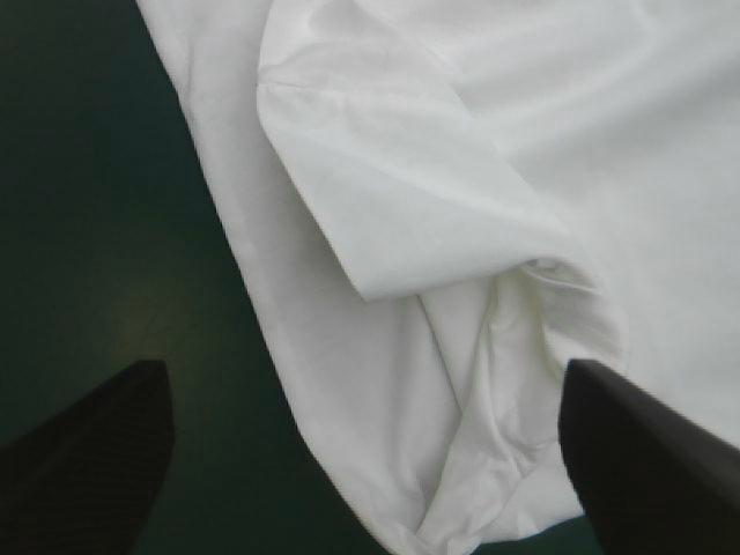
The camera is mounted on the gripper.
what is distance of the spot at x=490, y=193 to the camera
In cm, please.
22.9 cm

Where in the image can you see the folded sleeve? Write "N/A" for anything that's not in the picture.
x=405, y=197

